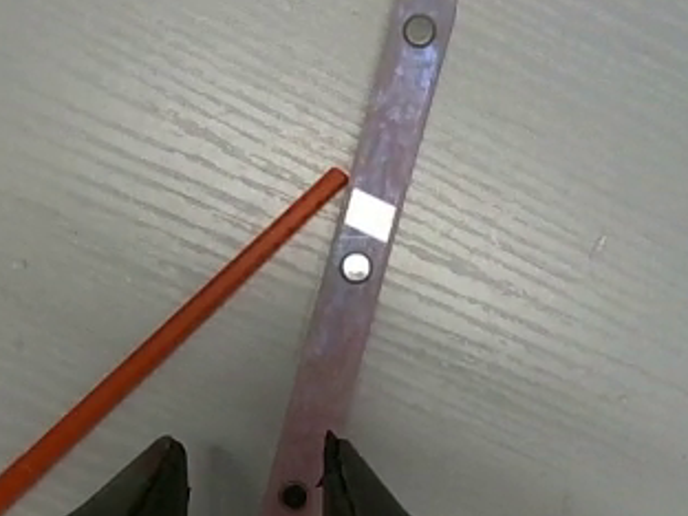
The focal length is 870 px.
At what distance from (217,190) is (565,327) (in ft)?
0.246

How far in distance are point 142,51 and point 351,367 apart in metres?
0.075

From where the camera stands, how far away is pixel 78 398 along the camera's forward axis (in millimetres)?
171

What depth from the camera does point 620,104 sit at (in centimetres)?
17.9

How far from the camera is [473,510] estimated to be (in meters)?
0.173

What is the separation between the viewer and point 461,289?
17.5 cm

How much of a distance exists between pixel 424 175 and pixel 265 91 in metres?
0.036

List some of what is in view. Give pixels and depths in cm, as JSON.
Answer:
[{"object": "orange chopstick", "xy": [137, 375], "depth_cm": 17.1}, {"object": "pink-handled knife", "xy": [375, 219], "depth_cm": 17.2}]

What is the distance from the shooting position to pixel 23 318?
17.1 centimetres

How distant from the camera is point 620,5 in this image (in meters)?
0.179

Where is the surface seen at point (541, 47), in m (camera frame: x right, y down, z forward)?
(0.038, -0.041, 0.178)

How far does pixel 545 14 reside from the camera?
179mm

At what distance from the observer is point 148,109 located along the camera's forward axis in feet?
0.572

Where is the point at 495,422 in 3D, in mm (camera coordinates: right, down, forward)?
(30, 33, 174)

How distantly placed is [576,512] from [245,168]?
9.7 centimetres
